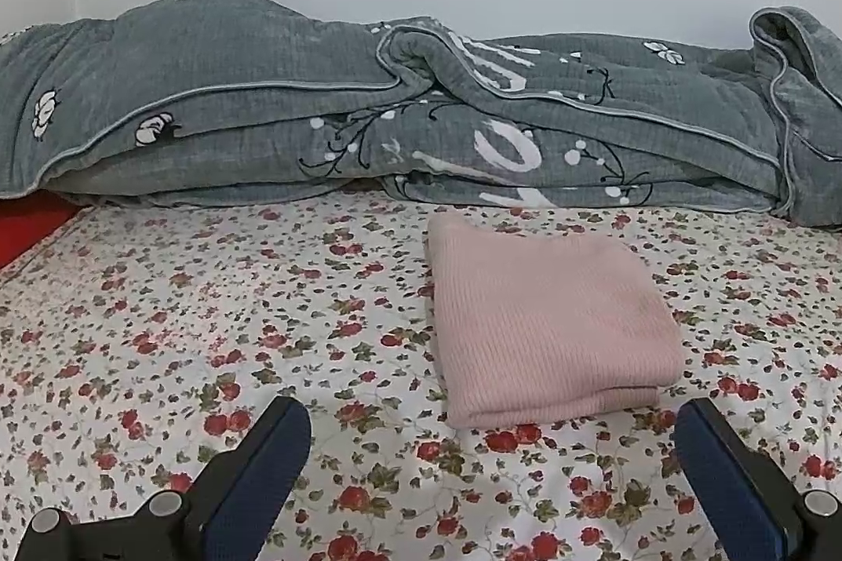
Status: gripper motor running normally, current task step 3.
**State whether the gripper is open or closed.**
The gripper is open.

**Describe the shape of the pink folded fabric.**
It is roughly rectangular, with soft, uneven edges.

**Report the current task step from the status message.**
The current task step is 3.

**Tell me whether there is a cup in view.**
No, there's no cup.

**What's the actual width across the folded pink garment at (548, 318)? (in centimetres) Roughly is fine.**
19 cm

